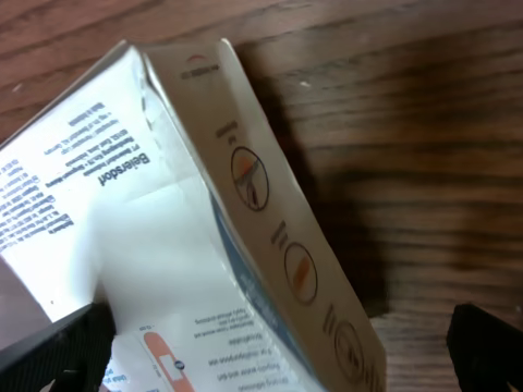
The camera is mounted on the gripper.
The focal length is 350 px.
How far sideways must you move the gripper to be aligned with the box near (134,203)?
Something like 3.1 cm to the left.

